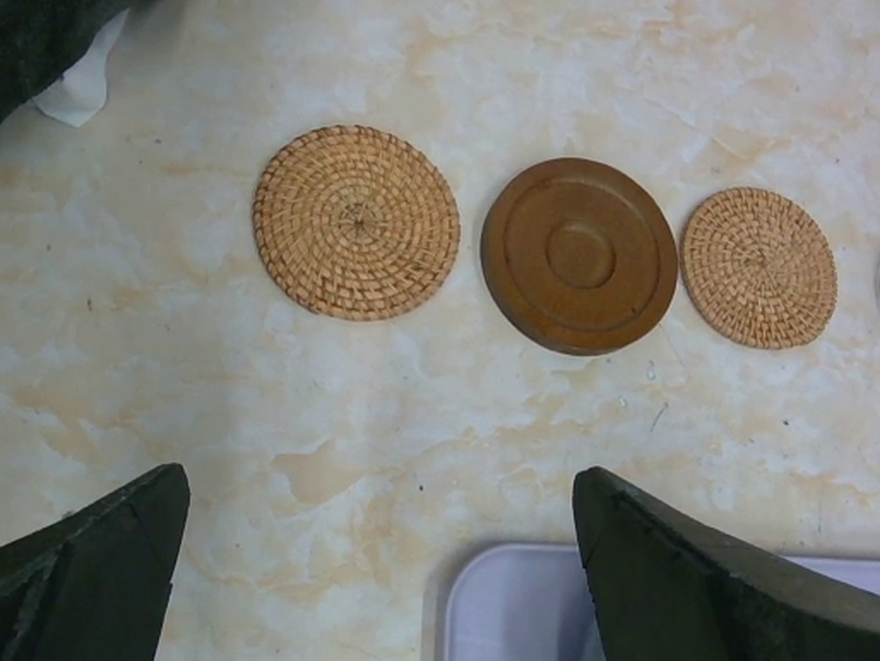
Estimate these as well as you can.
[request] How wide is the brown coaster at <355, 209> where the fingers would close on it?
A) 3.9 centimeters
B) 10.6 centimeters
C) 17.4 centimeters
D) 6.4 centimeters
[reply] B) 10.6 centimeters
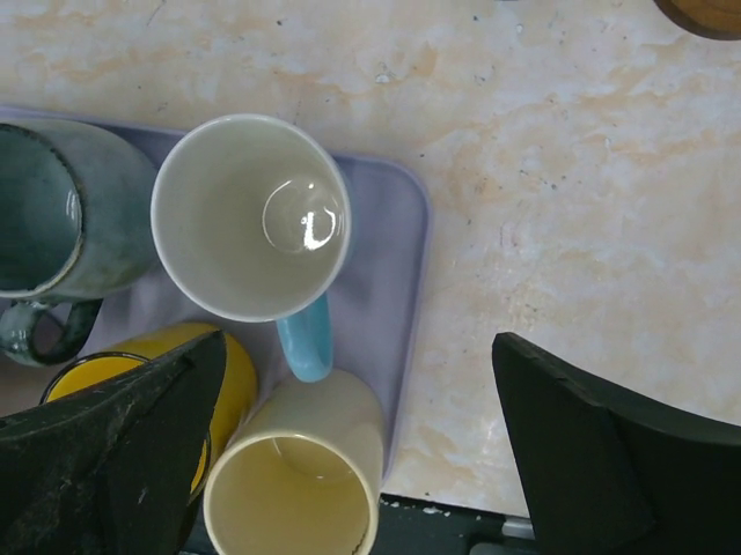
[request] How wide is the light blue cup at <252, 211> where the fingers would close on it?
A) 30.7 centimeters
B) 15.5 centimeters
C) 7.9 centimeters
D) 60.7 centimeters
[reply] C) 7.9 centimeters
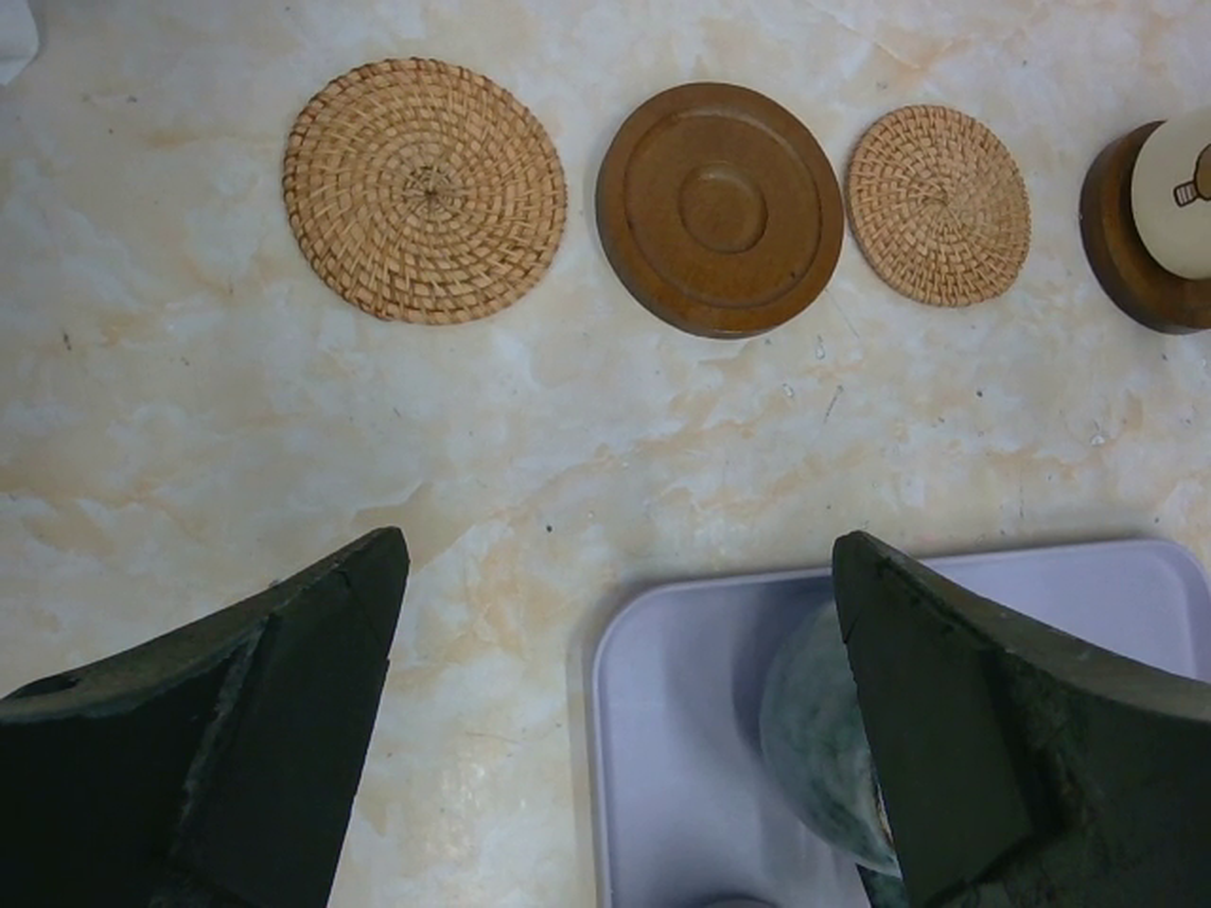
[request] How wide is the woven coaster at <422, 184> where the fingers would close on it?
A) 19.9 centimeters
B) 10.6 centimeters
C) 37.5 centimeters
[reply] B) 10.6 centimeters
